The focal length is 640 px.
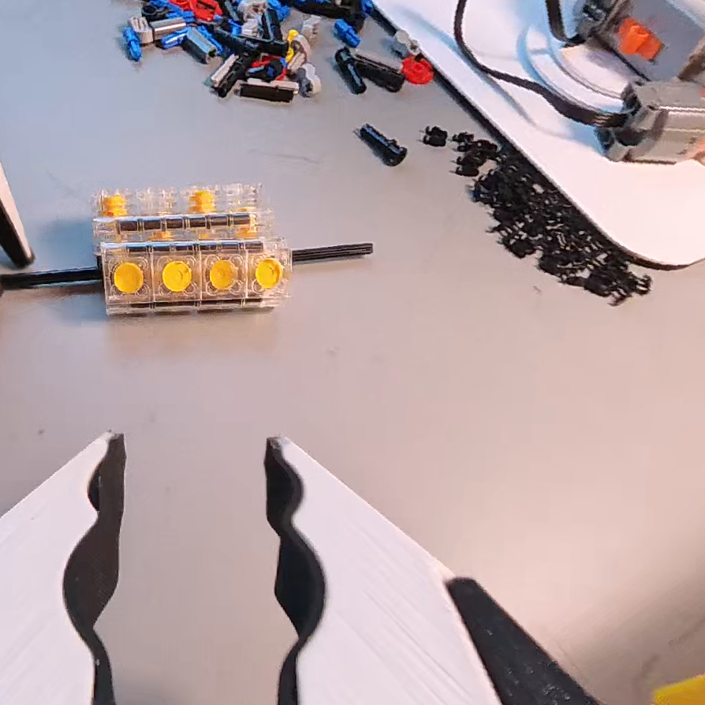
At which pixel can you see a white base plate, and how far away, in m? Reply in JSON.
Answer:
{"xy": [673, 199], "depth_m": 0.353}

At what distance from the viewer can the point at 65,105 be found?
28.7cm

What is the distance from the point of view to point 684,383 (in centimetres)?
28.8

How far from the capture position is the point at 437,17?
396mm

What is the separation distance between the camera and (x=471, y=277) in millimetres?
292

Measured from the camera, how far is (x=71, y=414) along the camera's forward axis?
19.8cm

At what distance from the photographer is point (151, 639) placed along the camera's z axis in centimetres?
16.1

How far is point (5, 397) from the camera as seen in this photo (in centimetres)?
19.4

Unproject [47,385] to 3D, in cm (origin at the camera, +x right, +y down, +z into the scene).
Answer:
(-10.3, 1.0, 20.2)

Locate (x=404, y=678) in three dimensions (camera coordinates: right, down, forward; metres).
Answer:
(0.007, 0.040, 0.074)

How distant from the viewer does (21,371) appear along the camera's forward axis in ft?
0.66

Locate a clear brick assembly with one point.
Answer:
(190, 264)
